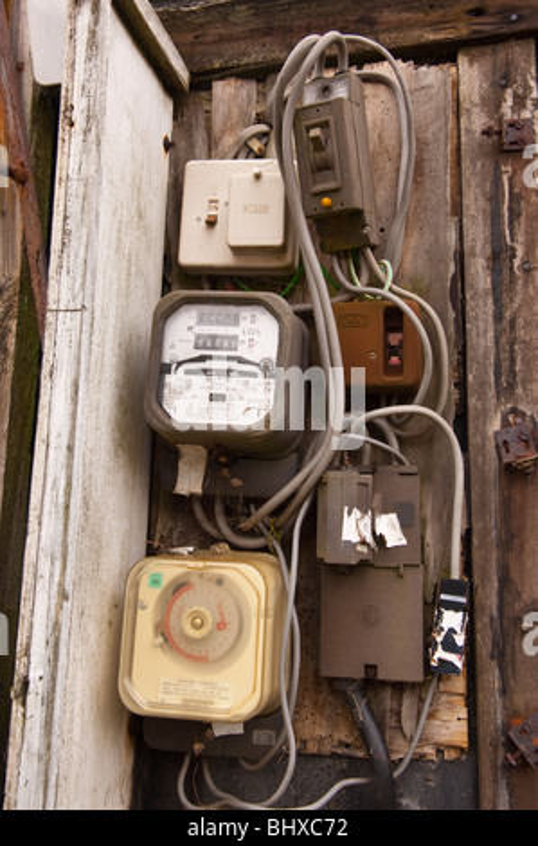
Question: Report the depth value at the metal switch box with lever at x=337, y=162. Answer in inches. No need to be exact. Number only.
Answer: 40

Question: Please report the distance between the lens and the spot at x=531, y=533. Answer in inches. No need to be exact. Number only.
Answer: 40

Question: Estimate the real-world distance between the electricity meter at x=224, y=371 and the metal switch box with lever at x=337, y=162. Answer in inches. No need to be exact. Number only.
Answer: 9

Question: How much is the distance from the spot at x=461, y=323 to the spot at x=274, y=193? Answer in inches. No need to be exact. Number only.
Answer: 9

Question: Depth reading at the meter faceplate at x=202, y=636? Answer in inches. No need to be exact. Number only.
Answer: 37

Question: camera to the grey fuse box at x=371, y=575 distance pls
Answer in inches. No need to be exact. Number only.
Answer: 40

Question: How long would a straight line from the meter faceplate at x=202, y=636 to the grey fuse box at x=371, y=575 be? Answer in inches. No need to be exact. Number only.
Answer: 7

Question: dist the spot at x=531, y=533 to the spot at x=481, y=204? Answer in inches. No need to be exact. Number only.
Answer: 13

